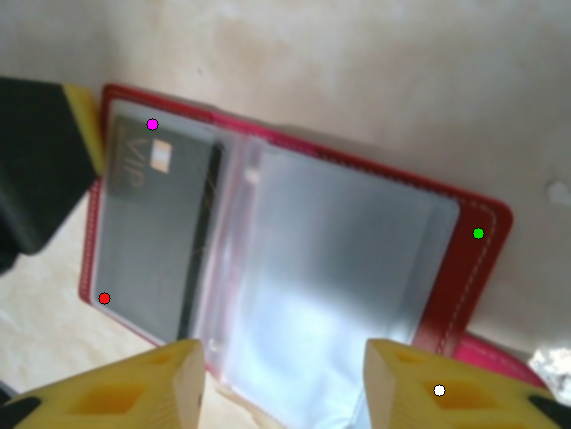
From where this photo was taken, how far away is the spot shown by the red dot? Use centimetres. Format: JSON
{"value_cm": 18.5}

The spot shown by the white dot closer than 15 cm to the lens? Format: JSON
{"value": true}

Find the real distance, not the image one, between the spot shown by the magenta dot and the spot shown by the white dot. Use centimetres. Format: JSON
{"value_cm": 13.5}

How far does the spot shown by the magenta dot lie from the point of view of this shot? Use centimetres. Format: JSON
{"value_cm": 15.1}

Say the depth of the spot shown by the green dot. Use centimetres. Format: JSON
{"value_cm": 10.5}

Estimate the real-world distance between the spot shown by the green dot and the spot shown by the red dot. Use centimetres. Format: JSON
{"value_cm": 16.9}

